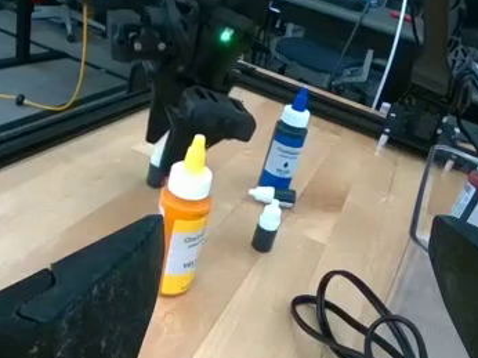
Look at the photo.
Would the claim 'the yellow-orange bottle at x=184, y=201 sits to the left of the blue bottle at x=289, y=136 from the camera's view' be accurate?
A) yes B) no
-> A)
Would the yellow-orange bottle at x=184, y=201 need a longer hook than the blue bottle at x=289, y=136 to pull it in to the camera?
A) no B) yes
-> A)
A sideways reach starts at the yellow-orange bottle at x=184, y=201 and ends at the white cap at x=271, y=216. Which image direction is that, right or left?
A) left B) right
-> B)
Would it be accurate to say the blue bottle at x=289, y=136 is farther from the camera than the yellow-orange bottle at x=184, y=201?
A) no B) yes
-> B)
